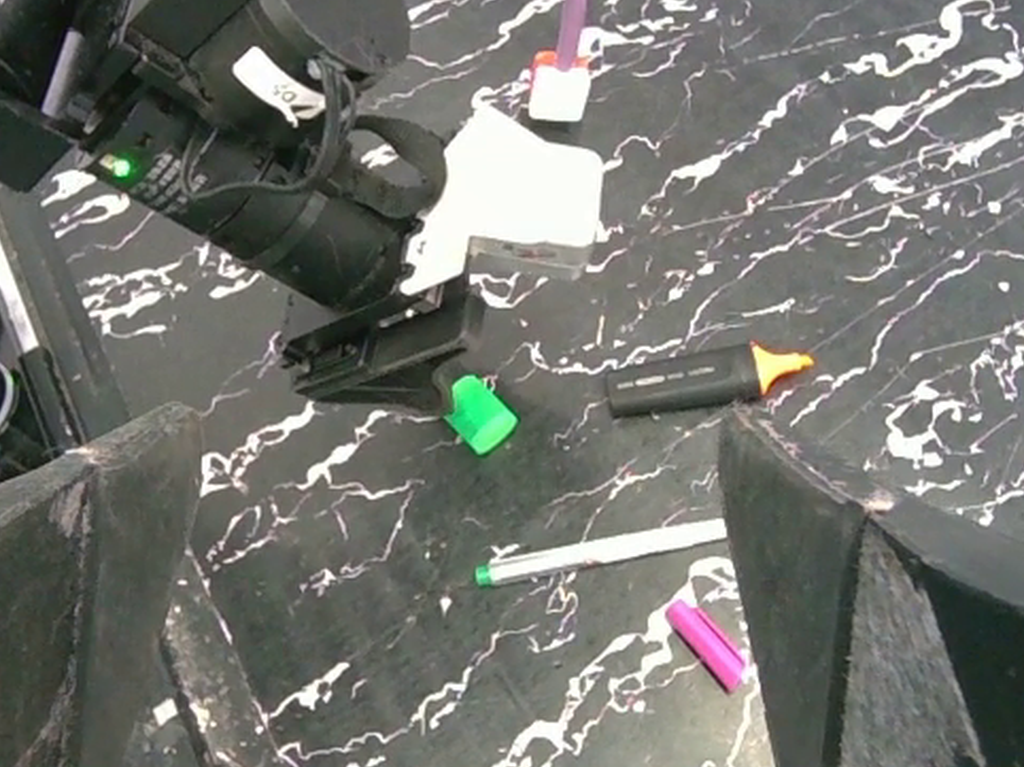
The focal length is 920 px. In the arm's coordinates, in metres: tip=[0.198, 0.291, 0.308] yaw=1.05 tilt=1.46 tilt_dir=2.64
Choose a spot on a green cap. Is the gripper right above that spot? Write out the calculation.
Green cap: at (481, 421)
Where the gripper would land: (613, 729)
Offset right in the image ≈ -0.052 m
Offset up in the image ≈ 0.139 m
Image right, in the arm's axes = (cos(yaw), sin(yaw)) = (cos(1.05), sin(1.05)) = (0.498, 0.867)
Image up, in the arm's axes = (-sin(yaw), cos(yaw)) = (-0.867, 0.498)
Move = offset right × image right + offset up × image up = -0.052 × (0.498, 0.867) + 0.139 × (-0.867, 0.498) = (-0.146, 0.024) m
New position = tip + move = (0.198, 0.291) + (-0.146, 0.024) = (0.052, 0.315) m
Length of the move = √((-0.146)² + 0.024²) = 0.148 m
Lined up (within 0.02 m)? 0.148 ≥ 0.02, so no
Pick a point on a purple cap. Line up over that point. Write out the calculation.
Purple cap: at (693, 625)
Where the gripper would land: (613, 729)
Offset right in the image ≈ 0.038 m
Offset up in the image ≈ 0.038 m
Image right, in the arm's axes = (cos(yaw), sin(yaw)) = (cos(1.05), sin(1.05)) = (0.498, 0.867)
Image up, in the arm's axes = (-sin(yaw), cos(yaw)) = (-0.867, 0.498)
Move = offset right × image right + offset up × image up = 0.038 × (0.498, 0.867) + 0.038 × (-0.867, 0.498) = (-0.014, 0.052) m
New position = tip + move = (0.198, 0.291) + (-0.014, 0.052) = (0.184, 0.343) m
Length of the move = √((-0.014)² + 0.052²) = 0.054 m
Already lined up (within 0.02 m)? 0.054 ≥ 0.02, so no
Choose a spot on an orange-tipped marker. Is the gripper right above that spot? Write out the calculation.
Orange-tipped marker: at (712, 379)
Where the gripper would land: (613, 729)
Offset right in the image ≈ 0.062 m
Offset up in the image ≈ 0.152 m
Image right, in the arm's axes = (cos(yaw), sin(yaw)) = (cos(1.05), sin(1.05)) = (0.498, 0.867)
Image up, in the arm's axes = (-sin(yaw), cos(yaw)) = (-0.867, 0.498)
Move = offset right × image right + offset up × image up = 0.062 × (0.498, 0.867) + 0.152 × (-0.867, 0.498) = (-0.101, 0.129) m
New position = tip + move = (0.198, 0.291) + (-0.101, 0.129) = (0.097, 0.420) m
Length of the move = √((-0.101)² + 0.129²) = 0.164 m
Lined up (within 0.02 m)? 0.164 ≥ 0.02, so no
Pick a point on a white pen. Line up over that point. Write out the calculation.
White pen: at (638, 544)
Where the gripper would land: (613, 729)
Offset right in the image ≈ 0.018 m
Offset up in the image ≈ 0.076 m
Image right, in the arm's axes = (cos(yaw), sin(yaw)) = (cos(1.05), sin(1.05)) = (0.498, 0.867)
Image up, in the arm's axes = (-sin(yaw), cos(yaw)) = (-0.867, 0.498)
Move = offset right × image right + offset up × image up = 0.018 × (0.498, 0.867) + 0.076 × (-0.867, 0.498) = (-0.057, 0.053) m
New position = tip + move = (0.198, 0.291) + (-0.057, 0.053) = (0.141, 0.344) m
Length of the move = √((-0.057)² + 0.053²) = 0.078 m
Already lined up (within 0.02 m)? 0.078 ≥ 0.02, so no
